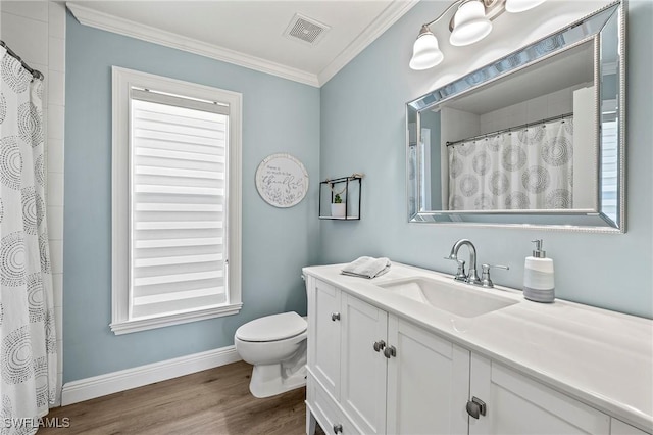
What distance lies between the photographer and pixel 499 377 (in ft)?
1.98

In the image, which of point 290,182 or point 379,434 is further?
point 290,182

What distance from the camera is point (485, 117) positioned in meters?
1.21

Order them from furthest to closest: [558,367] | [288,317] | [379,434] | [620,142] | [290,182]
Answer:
[290,182]
[288,317]
[379,434]
[620,142]
[558,367]

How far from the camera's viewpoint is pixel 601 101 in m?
0.85

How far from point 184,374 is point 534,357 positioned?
7.39ft

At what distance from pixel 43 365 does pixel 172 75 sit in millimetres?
1972

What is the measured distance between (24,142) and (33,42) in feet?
2.29

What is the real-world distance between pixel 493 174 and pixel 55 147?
2.43m

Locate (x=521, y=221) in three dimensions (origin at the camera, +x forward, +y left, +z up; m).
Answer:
(1.07, -0.76, -0.01)

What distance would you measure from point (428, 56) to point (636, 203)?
97 centimetres

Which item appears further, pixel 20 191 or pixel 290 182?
pixel 290 182

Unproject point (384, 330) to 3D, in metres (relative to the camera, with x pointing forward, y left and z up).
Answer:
(0.96, -0.20, -0.39)

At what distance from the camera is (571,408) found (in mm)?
498

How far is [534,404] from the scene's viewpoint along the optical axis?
1.81ft

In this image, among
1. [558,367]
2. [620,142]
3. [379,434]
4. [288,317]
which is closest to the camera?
[558,367]

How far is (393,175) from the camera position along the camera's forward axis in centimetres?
170

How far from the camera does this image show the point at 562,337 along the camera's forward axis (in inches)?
26.0

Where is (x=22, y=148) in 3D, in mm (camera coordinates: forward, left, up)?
(1407, 1561, 354)

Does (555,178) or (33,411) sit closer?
(555,178)

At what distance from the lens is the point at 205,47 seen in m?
2.07

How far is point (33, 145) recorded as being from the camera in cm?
154

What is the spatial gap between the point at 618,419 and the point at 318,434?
1.45 meters
